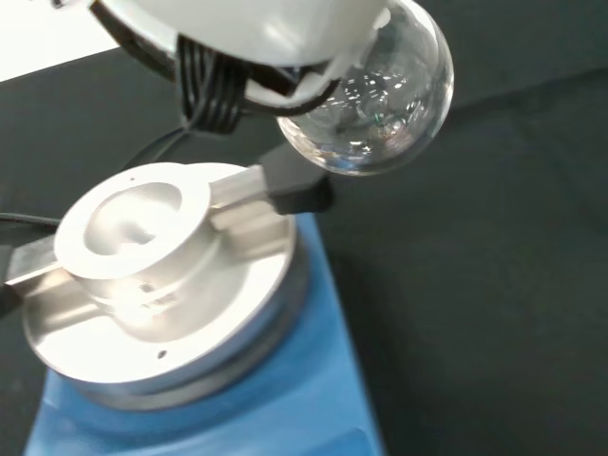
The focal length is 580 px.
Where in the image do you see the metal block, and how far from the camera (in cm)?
(142, 228), 29.5 cm

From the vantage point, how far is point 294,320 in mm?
283

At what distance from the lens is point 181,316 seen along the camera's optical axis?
0.262m

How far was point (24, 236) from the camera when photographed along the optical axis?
496mm

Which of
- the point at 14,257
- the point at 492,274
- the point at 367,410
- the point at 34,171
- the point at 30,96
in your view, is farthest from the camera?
the point at 30,96

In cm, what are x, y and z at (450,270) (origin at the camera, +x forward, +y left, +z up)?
(36.0, -8.9, -2.6)

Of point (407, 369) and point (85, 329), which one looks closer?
point (85, 329)

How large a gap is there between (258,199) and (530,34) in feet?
1.234

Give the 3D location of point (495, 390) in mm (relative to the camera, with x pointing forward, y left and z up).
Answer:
(299, -96, -83)

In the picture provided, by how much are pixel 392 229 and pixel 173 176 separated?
0.168 metres

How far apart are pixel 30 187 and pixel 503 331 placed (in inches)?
17.21

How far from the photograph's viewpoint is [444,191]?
0.411 meters

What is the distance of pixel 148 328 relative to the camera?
262 mm

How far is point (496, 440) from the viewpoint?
0.281m

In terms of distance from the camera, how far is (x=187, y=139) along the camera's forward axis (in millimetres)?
543

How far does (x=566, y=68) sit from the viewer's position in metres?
0.479

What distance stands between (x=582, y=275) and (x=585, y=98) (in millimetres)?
176

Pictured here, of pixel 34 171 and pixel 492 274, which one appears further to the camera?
pixel 34 171
